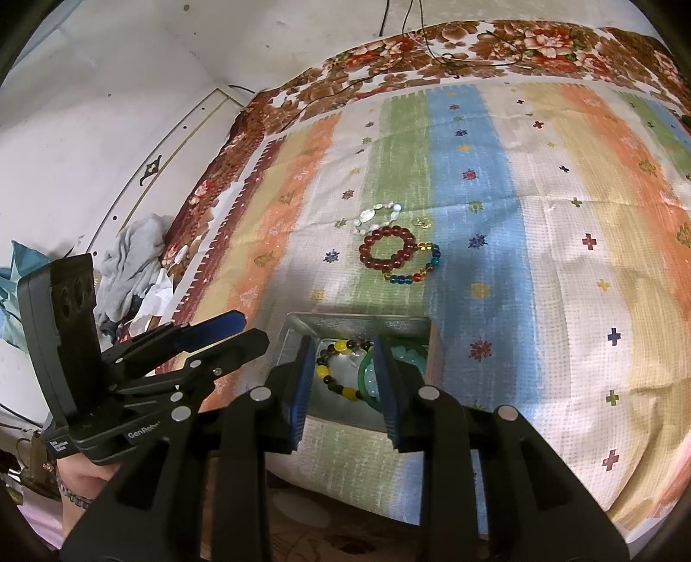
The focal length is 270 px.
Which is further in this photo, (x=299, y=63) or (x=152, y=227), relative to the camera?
(x=299, y=63)

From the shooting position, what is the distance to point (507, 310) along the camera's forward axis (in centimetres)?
21.5

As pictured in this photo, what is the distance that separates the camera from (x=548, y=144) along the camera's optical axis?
268mm

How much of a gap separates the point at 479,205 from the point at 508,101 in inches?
12.18

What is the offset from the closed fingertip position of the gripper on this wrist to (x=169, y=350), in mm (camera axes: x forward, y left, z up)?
(30, 131, -15)

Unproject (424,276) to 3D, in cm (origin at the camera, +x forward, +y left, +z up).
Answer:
(28.1, -8.6, 0.5)

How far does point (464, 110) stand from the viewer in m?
0.393

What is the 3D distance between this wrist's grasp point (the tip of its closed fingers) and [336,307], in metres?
0.184

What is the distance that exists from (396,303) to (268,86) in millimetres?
1246

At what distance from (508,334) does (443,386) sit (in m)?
0.076

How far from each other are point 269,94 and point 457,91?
2.771ft

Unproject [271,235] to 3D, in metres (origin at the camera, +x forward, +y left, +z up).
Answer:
(0.445, 0.128, 0.077)

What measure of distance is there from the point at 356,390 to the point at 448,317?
0.115m

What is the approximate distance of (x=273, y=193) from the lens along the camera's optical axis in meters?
0.527

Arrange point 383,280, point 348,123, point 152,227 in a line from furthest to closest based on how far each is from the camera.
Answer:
point 152,227 > point 348,123 > point 383,280

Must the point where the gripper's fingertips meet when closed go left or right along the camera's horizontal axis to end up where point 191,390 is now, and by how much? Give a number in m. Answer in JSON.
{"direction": "left", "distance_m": 0.078}

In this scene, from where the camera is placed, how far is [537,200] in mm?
248

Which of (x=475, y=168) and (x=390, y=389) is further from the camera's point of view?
(x=475, y=168)

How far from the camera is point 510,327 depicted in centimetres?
20.6

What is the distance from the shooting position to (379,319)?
8.36 inches

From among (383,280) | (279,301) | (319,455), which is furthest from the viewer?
(279,301)

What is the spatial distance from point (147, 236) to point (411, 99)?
793 mm

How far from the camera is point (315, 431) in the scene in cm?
24.2

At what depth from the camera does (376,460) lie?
20.1 cm

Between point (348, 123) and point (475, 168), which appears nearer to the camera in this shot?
point (475, 168)

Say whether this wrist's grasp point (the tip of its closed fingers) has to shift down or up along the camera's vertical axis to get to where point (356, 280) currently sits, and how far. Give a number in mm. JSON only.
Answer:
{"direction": "up", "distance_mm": 36}

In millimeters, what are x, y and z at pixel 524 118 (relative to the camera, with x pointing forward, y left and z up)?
(315, -309, 279)
